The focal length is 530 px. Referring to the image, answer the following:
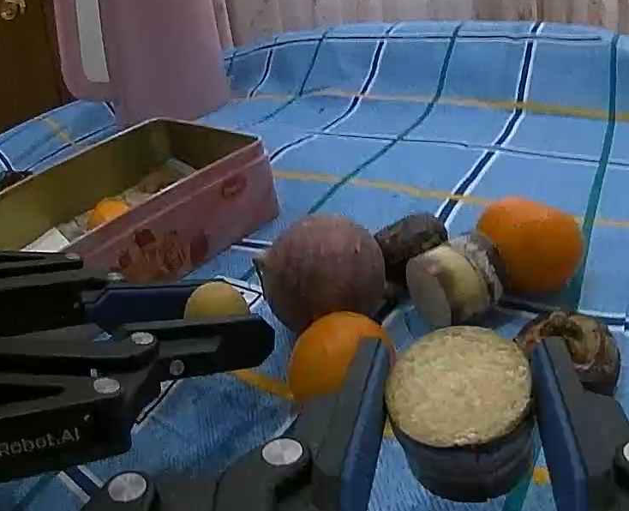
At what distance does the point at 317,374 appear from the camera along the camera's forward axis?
6.69 inches

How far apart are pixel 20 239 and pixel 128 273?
156 mm

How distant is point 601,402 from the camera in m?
0.084

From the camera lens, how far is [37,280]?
6.84 inches

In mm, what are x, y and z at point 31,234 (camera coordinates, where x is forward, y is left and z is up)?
(356, 217, 11)

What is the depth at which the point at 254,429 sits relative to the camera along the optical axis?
0.183 meters

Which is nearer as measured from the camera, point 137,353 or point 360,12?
point 137,353

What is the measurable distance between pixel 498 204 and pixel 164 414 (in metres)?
0.164

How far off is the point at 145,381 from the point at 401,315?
118mm

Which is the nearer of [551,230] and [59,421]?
[59,421]

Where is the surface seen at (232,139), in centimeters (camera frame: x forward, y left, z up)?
(33.2, 5.5, 7.3)

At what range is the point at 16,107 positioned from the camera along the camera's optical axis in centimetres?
106.1

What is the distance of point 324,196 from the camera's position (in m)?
0.326

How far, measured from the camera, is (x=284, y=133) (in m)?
0.447

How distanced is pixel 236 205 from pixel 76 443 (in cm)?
20.1

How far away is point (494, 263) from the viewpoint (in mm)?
196

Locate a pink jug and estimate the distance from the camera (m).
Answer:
(139, 25), 0.500 m

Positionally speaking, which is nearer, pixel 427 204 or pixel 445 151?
pixel 427 204
